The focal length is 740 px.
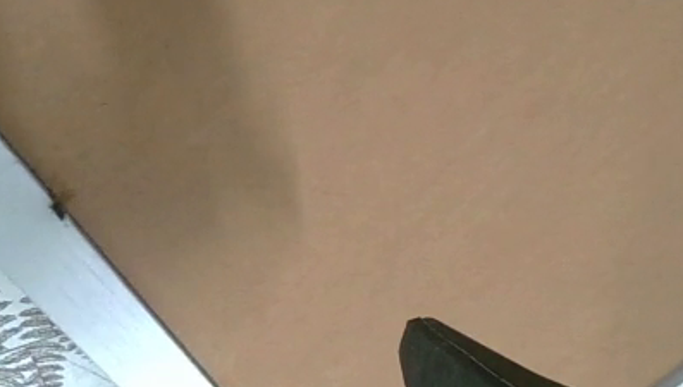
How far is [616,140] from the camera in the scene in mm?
236

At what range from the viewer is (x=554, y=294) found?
0.25 meters

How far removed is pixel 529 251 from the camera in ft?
0.78

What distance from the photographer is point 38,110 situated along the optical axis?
0.478 ft

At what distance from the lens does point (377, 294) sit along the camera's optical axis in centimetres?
21.2

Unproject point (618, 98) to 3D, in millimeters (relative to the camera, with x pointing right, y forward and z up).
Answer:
(76, 229, 26)

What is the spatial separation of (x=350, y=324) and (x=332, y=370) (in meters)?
0.02

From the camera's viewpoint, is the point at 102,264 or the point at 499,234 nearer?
the point at 102,264

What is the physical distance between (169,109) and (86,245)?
0.118ft

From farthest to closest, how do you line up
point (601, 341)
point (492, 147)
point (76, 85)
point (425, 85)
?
point (601, 341) → point (492, 147) → point (425, 85) → point (76, 85)

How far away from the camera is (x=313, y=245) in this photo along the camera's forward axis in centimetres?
19.4

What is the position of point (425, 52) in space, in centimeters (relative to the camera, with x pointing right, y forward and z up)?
(1.9, 18.5, 3.3)

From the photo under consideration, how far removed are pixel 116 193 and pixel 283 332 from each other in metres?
0.07

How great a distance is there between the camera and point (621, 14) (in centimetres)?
21.6

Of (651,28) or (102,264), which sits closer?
(102,264)

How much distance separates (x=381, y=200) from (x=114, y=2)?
0.09 m

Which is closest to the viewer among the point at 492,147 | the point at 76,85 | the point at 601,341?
the point at 76,85

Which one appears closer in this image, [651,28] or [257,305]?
[257,305]

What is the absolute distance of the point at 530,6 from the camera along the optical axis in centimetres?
19.7

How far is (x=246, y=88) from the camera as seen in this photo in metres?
0.17

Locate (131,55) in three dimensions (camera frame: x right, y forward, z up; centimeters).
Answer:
(-4.4, 15.0, 2.9)

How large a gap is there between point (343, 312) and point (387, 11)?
0.269 ft

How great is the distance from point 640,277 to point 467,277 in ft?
0.26
